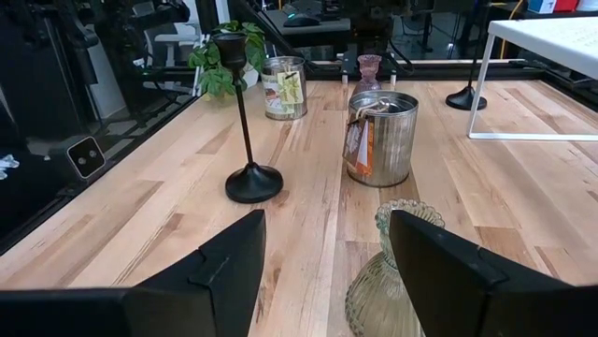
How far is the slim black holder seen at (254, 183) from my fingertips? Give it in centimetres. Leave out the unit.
24.5
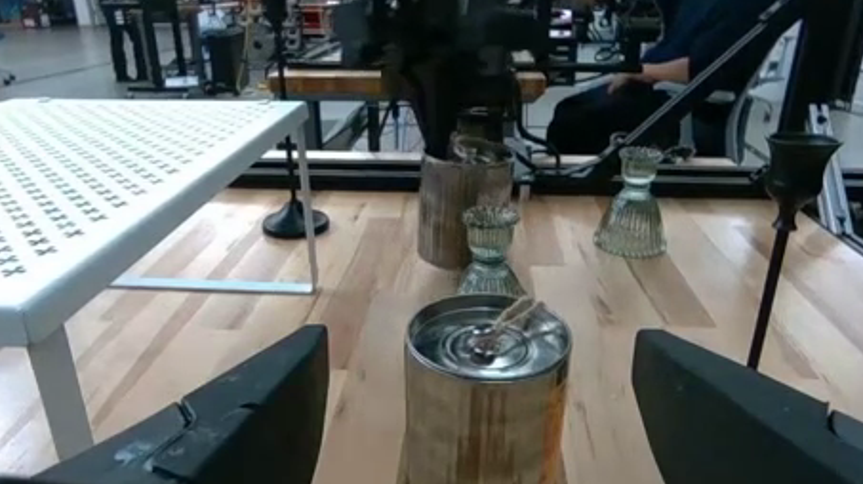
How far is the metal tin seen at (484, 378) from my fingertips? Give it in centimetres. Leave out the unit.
14.8
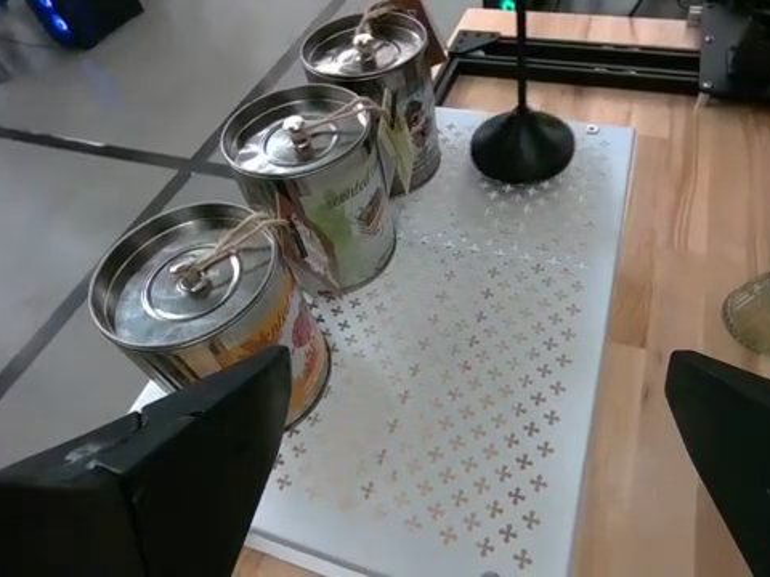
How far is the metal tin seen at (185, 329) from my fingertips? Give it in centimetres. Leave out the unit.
13.7
